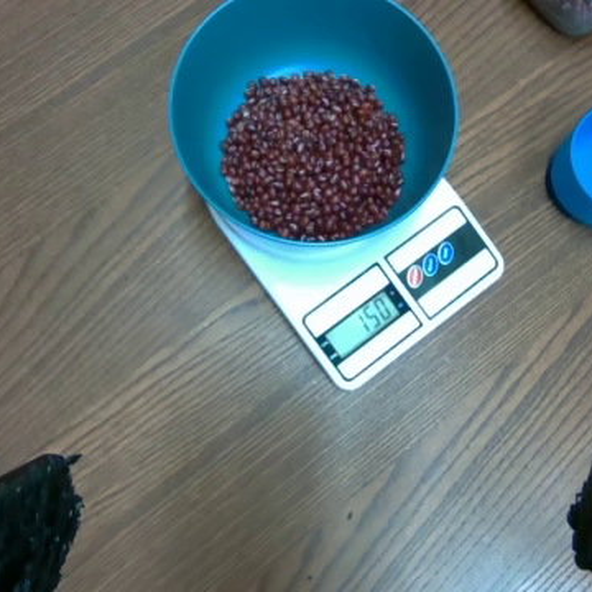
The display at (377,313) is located 11.2 inches from the end effector's fingertips.
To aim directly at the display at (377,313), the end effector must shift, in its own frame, down.
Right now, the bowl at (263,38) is 12.9 inches from the gripper tips.
